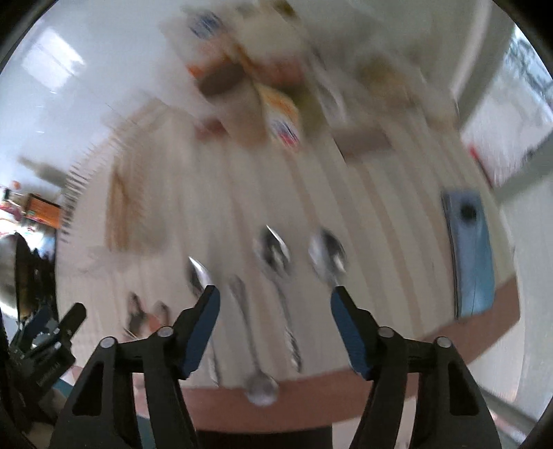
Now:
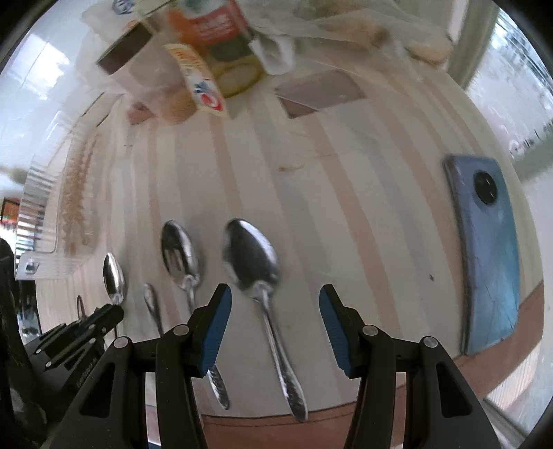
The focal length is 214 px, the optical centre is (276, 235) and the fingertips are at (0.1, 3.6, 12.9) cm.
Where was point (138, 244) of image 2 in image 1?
[222, 247]
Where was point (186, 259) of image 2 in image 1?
[286, 261]
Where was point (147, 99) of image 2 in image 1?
[229, 124]
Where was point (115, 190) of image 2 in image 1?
[187, 199]
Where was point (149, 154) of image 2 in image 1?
[226, 172]
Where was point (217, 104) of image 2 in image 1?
[293, 142]
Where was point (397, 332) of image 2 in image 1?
[416, 307]
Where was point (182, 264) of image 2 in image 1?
[282, 264]
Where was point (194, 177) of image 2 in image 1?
[276, 197]
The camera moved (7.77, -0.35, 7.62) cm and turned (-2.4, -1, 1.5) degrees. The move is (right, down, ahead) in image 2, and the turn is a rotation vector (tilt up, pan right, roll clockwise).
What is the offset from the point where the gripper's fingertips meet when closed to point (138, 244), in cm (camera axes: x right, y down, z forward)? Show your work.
Same point in image 1: (222, 247)
Lens distortion: too large to triangulate
Estimated depth ≈ 18.4 cm
Right of the camera ≈ -14.0 cm
Down from the camera ≈ 0.8 cm
From the fingertips = (right, down, depth) - fingertips = (-14.0, 0.8, 18.4) - (0.1, 3.6, 12.9) = (-14.1, -2.8, 5.5) cm
Is that point where the fingertips would close? no
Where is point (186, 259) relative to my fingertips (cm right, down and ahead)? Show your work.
Same point in image 1: (286, 261)
Lens distortion: too large to triangulate
Estimated depth ≈ 15.4 cm
Right of the camera ≈ -6.9 cm
Down from the camera ≈ 1.9 cm
From the fingertips = (right, down, depth) - fingertips = (-6.9, 1.9, 15.4) - (0.1, 3.6, 12.9) = (-7.0, -1.7, 2.5) cm
Is that point where the fingertips would close? no
